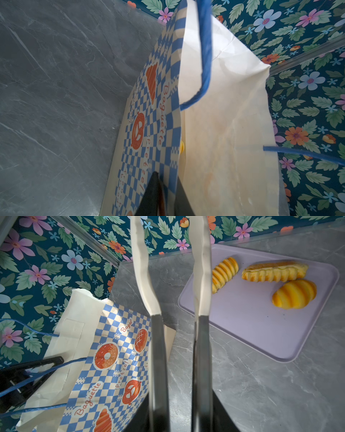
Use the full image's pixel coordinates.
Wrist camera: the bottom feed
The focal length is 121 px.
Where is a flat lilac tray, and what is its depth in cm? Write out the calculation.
Pixel: (261, 328)
Edge pixels: (259, 351), (276, 254)
Size in the image = sqrt((276 - 259)**2 + (351 - 254)**2) = 98 px
Physical size ~ 28.5 cm
Distance = focal length * physical size / size in the image = 121 * 28.5 / 98 = 35.2 cm
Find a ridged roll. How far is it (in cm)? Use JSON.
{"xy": [224, 272], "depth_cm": 39.4}
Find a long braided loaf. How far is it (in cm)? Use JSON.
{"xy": [274, 271], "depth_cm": 31.9}
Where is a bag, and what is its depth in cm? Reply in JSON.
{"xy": [112, 365], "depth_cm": 25.0}
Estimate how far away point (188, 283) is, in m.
0.486
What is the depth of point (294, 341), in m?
0.307
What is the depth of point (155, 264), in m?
0.606
